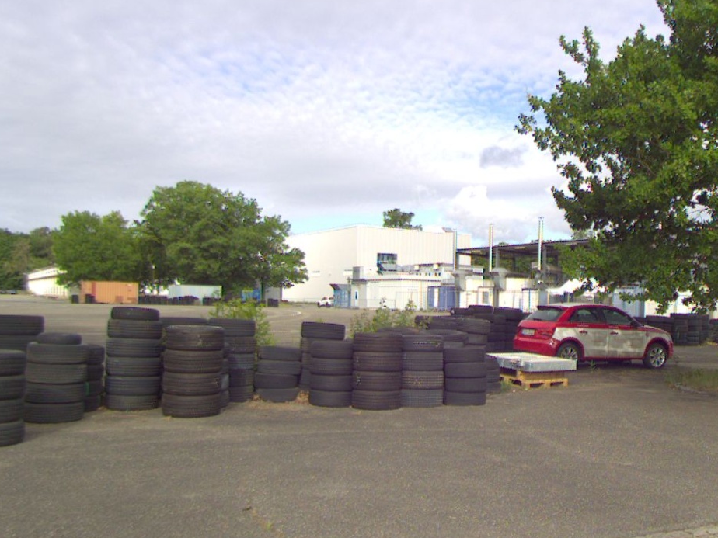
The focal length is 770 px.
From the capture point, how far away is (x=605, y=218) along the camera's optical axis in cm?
1449

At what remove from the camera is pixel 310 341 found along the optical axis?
35.3 feet

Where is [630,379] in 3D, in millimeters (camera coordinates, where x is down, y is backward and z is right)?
(1941, -13566, 5002)

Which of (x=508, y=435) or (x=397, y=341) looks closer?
(x=508, y=435)

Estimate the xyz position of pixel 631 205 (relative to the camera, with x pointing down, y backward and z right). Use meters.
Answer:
(-1.11, -13.40, 4.90)

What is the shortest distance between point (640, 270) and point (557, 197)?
246cm

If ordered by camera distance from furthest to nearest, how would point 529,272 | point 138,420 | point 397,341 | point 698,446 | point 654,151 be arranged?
point 529,272, point 654,151, point 397,341, point 138,420, point 698,446

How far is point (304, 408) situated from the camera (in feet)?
30.7

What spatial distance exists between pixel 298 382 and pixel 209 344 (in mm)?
2245

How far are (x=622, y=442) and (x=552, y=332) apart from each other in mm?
8824

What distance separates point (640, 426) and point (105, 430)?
227 inches

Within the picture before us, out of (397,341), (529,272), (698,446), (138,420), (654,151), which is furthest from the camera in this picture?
(529,272)

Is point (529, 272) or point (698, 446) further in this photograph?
point (529, 272)

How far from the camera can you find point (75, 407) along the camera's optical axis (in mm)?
8631

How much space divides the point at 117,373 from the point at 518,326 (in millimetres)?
10063

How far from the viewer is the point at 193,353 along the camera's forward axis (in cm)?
911

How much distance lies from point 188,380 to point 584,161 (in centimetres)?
771

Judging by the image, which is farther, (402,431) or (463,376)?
(463,376)

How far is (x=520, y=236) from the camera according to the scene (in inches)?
2984

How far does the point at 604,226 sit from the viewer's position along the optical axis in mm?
14611

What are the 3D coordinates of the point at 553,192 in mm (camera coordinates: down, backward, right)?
(-1378, -14105, 3656)

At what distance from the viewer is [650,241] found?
1423 centimetres

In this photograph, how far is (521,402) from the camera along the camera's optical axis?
10.1m
